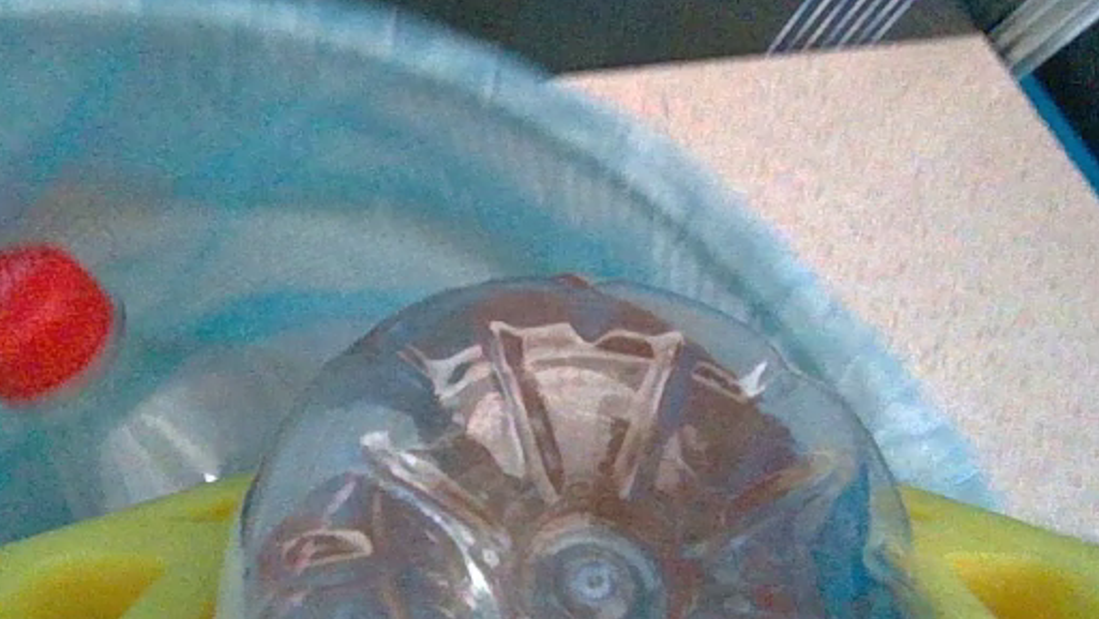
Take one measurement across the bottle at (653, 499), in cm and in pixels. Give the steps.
Physical size ≈ 5.6 cm
Edges: (247, 499), (896, 499)
Apparent size = 896 − 247 = 649 px
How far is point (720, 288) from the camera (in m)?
0.150
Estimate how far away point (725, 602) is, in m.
0.062
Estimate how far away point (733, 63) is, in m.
0.613
